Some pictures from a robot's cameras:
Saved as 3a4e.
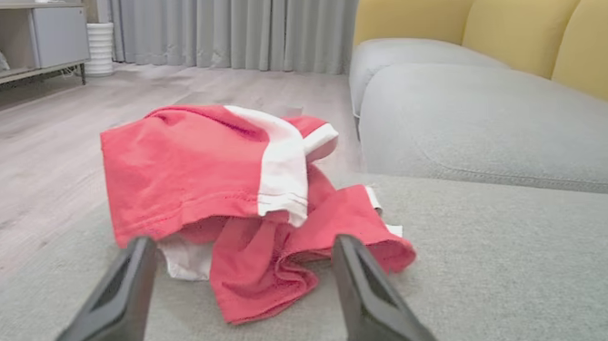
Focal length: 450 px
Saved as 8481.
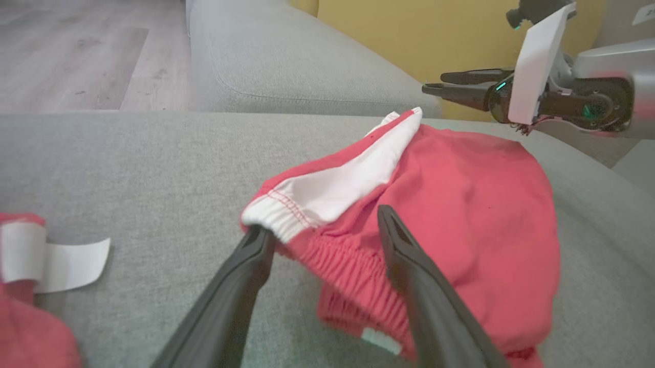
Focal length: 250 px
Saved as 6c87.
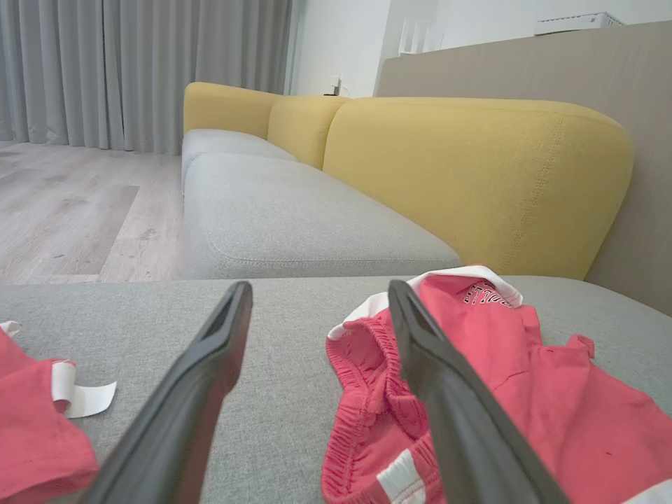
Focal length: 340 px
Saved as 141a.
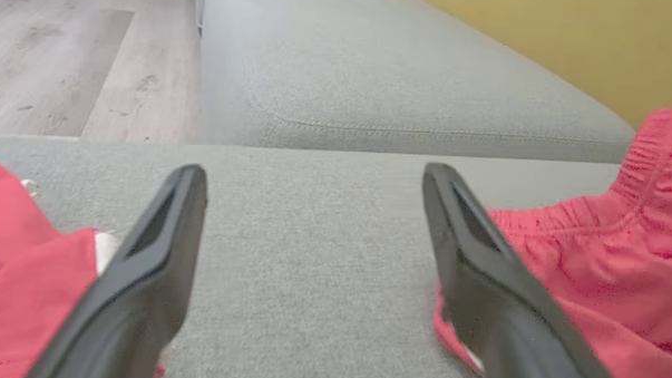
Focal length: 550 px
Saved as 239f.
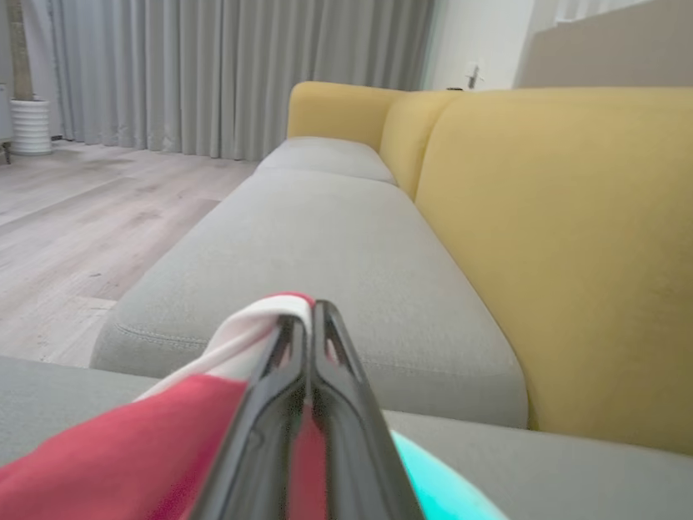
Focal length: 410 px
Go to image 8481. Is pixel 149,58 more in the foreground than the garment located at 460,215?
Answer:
no
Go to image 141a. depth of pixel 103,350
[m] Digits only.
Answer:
0.067
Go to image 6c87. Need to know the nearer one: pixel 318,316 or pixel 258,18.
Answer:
pixel 318,316
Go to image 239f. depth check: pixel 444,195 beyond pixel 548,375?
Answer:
yes
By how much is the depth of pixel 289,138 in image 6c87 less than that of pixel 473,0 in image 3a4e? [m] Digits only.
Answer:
0.622
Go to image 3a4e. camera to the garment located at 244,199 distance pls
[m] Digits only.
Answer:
0.253
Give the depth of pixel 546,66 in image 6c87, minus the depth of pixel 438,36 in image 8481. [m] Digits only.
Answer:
0.322
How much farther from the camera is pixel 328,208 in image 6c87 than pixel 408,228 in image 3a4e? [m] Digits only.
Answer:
0.420
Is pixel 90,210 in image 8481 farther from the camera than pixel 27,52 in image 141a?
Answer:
no
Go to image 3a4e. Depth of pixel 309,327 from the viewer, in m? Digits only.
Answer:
0.251
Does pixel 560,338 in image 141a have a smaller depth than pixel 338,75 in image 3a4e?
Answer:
yes
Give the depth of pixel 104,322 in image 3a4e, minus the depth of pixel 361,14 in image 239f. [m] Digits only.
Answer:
-3.095
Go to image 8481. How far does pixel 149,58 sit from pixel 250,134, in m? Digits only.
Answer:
1.457
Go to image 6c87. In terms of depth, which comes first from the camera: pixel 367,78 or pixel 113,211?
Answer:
pixel 113,211
